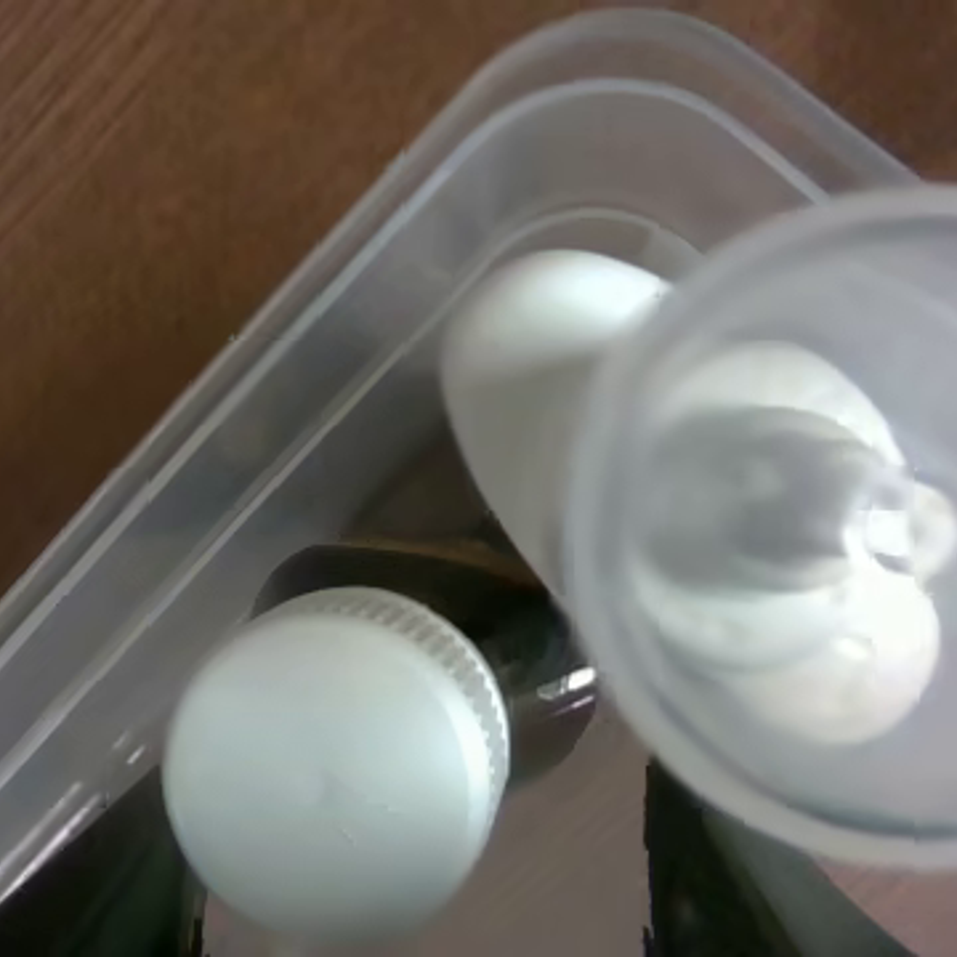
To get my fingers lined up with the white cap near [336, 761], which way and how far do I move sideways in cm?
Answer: left: 0.4 centimeters
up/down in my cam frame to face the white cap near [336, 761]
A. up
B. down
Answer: A
